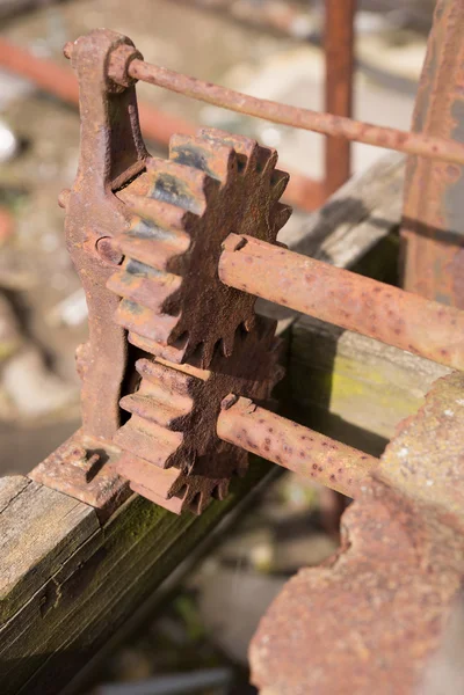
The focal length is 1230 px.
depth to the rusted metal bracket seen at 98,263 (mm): 875
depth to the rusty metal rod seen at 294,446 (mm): 889
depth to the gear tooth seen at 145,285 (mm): 804
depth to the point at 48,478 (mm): 931
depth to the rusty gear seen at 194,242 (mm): 798
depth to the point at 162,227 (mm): 799
